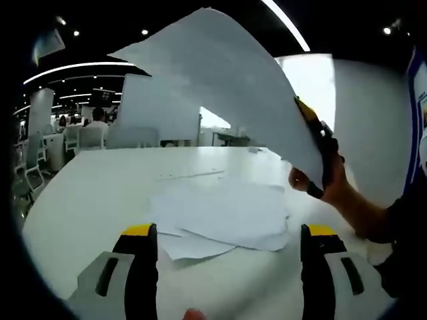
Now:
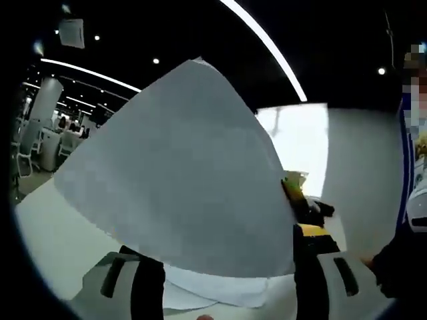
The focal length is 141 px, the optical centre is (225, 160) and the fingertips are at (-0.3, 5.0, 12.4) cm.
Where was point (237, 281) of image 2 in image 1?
[257, 223]
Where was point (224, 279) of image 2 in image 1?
[243, 222]
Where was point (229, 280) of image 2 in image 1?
[248, 223]
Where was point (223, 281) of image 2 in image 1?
[242, 224]
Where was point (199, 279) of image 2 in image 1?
[218, 224]
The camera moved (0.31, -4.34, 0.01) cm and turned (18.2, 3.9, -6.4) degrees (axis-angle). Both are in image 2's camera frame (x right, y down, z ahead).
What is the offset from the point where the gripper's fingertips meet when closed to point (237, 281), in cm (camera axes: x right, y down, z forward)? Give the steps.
Same point in image 1: (257, 223)
Lens distortion: too large to triangulate
Depth by eye: about 21.9 cm
Right of the camera: about 2.6 cm
Down from the camera: about 25.9 cm
From the fingertips = (right, down, depth) - fingertips = (2.6, 25.9, 21.9) - (-0.3, 5.0, 12.4) = (2.9, 20.9, 9.5) cm
Would closing now pinch that exact spot? no
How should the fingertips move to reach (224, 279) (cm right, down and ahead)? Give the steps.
Same point in image 1: (243, 222)
Lens distortion: too large to triangulate
Depth by eye: about 22.1 cm
Right of the camera: about -0.3 cm
Down from the camera: about 25.3 cm
From the fingertips = (right, down, depth) - fingertips = (-0.3, 25.3, 22.1) - (-0.3, 5.0, 12.4) = (0.0, 20.3, 9.7) cm
Would closing now pinch that exact spot? no
